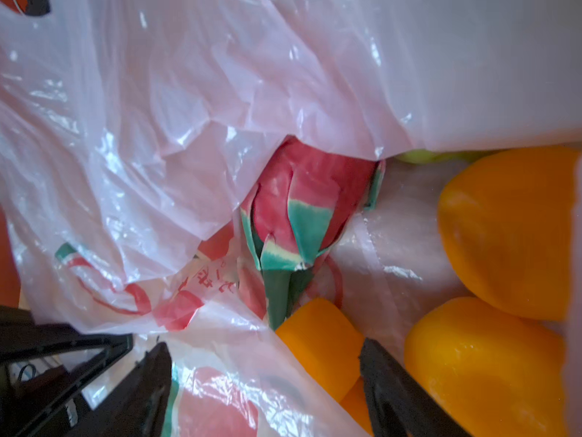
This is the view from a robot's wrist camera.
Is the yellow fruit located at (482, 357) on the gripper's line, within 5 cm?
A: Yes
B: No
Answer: B
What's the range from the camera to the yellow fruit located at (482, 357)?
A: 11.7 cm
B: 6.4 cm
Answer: A
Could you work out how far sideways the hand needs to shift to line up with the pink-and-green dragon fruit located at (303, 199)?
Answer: right by 1.6 cm
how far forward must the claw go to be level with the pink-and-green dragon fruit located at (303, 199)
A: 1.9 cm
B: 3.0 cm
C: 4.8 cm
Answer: C
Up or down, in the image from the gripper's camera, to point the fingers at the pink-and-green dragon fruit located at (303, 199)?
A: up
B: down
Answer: A
